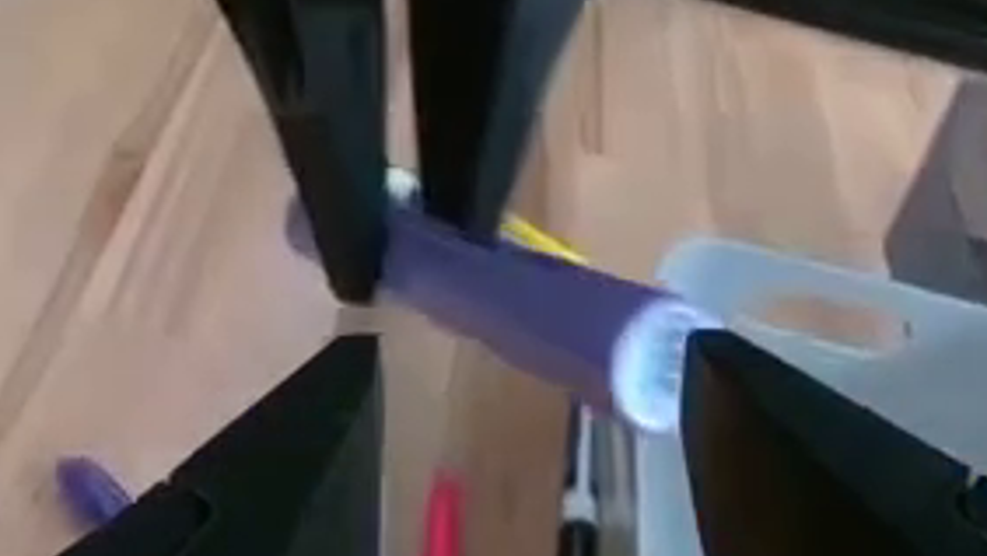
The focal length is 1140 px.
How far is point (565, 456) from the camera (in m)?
0.388
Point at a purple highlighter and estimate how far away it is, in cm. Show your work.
Location: (575, 323)
Edges: (515, 362), (558, 258)
Apparent span = √((558 - 515)² + (362 - 258)²) = 113 px
Real span ≈ 1.5 cm
Depth = focal length × real span / apparent span = 1140 × 1.5 / 113 = 15.1 cm
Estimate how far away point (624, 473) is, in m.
0.379
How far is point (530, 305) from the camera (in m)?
0.157
